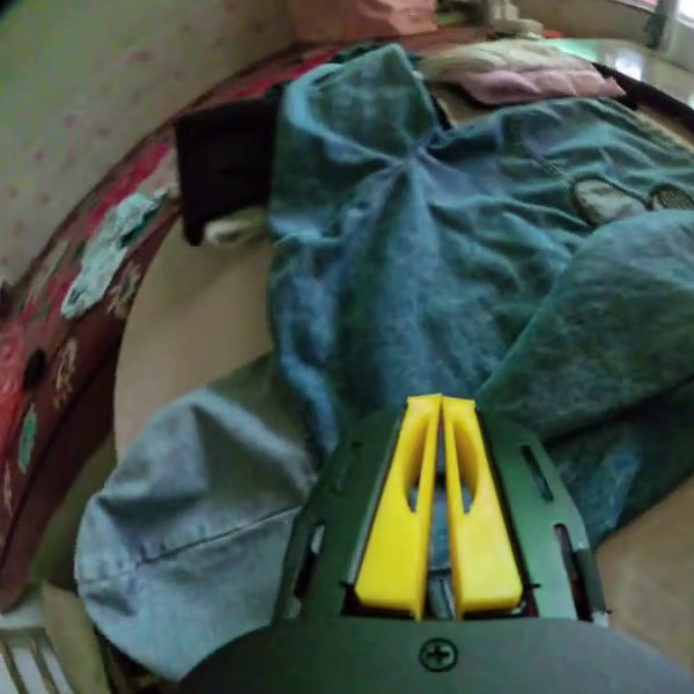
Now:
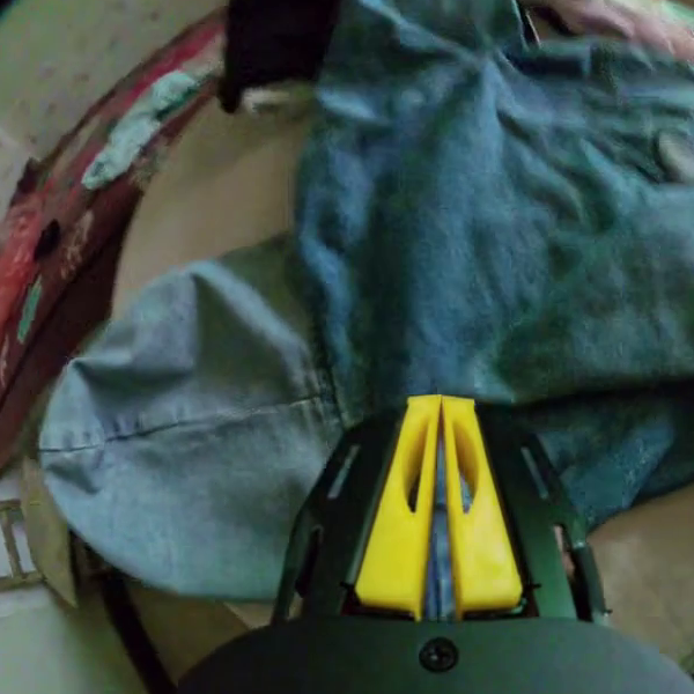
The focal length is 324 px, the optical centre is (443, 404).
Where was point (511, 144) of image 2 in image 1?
[446, 234]
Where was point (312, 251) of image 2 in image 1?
[294, 371]
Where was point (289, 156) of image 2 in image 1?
[255, 281]
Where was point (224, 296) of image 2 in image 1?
[223, 422]
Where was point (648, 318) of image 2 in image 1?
[597, 358]
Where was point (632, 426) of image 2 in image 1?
[602, 455]
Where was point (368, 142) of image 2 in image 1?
[323, 262]
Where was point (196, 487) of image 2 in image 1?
[227, 595]
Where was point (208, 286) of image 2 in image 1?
[206, 414]
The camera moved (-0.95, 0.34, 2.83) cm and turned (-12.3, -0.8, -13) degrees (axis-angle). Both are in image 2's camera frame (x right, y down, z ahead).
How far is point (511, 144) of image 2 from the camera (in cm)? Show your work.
Same point in image 1: (446, 234)
Lens distortion: too large to triangulate
Estimated depth: about 22.2 cm
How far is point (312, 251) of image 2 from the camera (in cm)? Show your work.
Same point in image 1: (294, 371)
Lens distortion: too large to triangulate
Estimated depth: about 21.0 cm
